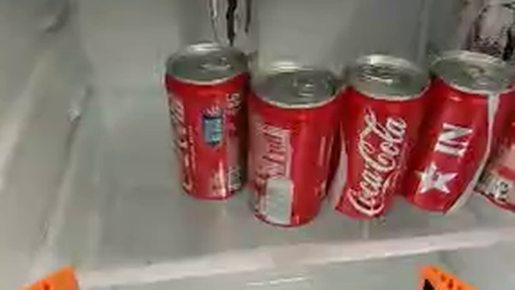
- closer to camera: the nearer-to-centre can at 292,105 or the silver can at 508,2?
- The nearer-to-centre can
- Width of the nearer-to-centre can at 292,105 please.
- 0.055 m
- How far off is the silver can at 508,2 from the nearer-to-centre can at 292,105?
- 0.173 m
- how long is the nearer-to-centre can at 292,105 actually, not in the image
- 0.109 m
